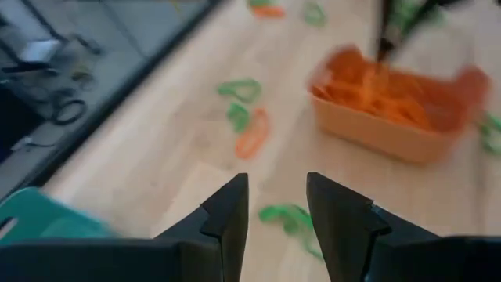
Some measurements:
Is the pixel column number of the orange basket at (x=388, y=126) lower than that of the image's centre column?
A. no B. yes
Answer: A. no
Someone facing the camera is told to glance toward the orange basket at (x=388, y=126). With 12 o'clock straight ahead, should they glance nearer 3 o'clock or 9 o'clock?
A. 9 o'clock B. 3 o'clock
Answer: A. 9 o'clock
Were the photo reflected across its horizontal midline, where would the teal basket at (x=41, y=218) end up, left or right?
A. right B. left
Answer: B. left
